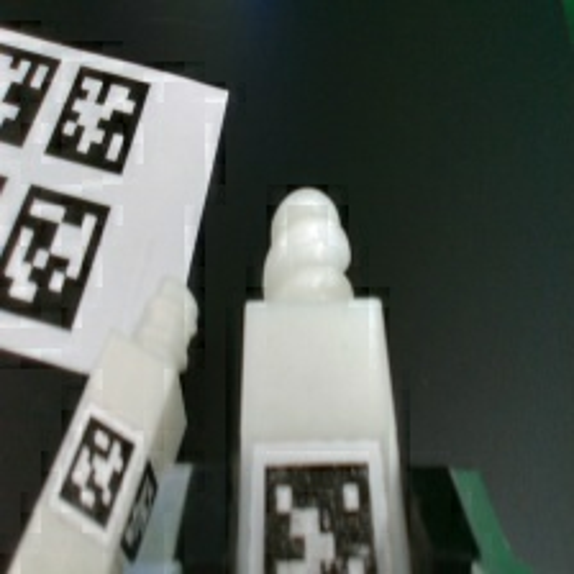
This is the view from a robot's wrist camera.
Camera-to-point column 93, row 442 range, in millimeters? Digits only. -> 152
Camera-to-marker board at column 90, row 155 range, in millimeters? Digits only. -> 240
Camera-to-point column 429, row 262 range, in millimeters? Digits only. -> 231
